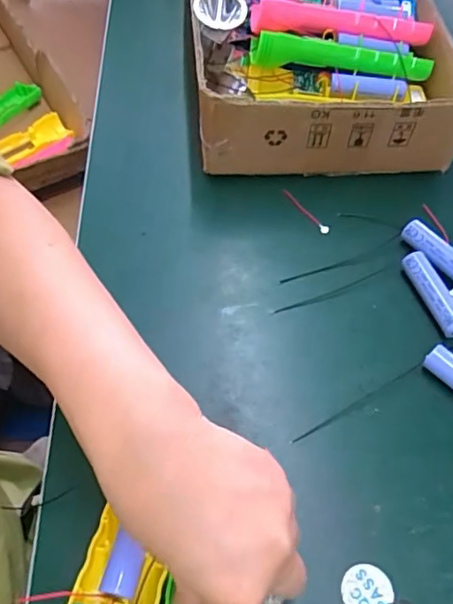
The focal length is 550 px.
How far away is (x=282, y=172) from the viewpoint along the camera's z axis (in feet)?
1.499

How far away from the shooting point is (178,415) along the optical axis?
0.794ft

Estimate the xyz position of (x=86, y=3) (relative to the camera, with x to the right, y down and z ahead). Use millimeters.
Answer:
(-223, -477, 876)

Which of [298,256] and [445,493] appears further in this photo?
[298,256]

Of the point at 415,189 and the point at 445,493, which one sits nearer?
the point at 445,493

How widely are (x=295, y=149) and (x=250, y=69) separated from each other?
104 millimetres

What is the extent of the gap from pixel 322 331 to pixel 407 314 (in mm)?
64

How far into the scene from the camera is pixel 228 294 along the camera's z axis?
402 mm

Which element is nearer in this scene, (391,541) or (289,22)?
(391,541)

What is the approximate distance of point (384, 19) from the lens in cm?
46.3

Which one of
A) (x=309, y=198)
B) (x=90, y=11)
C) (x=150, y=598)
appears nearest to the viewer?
(x=150, y=598)

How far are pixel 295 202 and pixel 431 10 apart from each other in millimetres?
230

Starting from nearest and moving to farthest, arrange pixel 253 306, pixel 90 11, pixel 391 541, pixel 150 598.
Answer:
pixel 150 598 < pixel 391 541 < pixel 253 306 < pixel 90 11

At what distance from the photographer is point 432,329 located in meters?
0.385

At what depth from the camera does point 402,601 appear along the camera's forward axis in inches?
11.57

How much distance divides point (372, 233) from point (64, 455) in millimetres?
273

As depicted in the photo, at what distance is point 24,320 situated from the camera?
0.861 feet

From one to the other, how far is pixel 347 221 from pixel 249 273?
0.094 meters

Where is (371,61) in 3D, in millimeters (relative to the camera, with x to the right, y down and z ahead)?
(124, -206, 465)

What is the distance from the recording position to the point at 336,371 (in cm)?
36.6

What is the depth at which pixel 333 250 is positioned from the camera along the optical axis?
0.420 meters

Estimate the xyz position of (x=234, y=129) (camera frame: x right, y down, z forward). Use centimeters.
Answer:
(0.6, -13.0, 41.2)

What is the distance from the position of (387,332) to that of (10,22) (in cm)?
73.0
